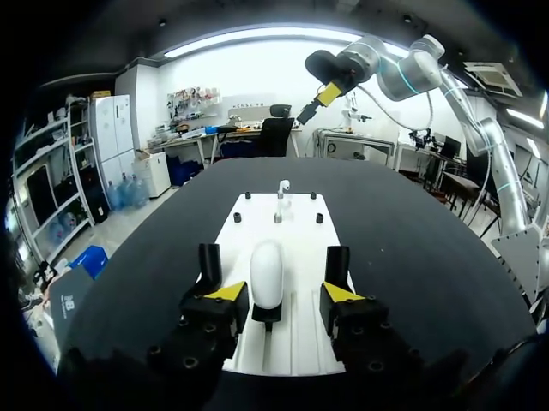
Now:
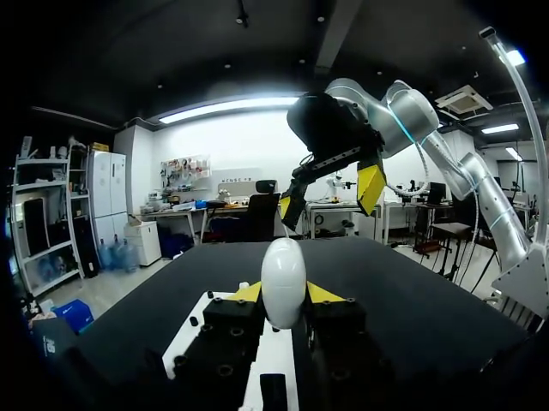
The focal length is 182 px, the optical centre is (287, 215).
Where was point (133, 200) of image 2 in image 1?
[139, 136]
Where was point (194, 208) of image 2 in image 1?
[204, 134]
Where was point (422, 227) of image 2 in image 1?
[431, 176]
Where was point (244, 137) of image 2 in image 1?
[257, 64]
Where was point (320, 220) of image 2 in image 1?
[332, 148]
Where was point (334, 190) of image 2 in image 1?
[349, 121]
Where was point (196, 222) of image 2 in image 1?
[206, 148]
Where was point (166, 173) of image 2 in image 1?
[174, 104]
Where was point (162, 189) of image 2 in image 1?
[169, 120]
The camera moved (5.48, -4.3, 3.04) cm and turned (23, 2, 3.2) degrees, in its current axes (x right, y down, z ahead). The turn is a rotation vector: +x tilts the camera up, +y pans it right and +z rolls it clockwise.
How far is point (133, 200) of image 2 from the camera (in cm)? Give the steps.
Same point in image 1: (139, 136)
Lens distortion: too large to triangulate
Depth by eye ~ 243.8 cm
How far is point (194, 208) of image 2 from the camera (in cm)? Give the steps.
Same point in image 1: (204, 134)
Lens distortion: too large to triangulate
Depth by eye ~ 256.2 cm
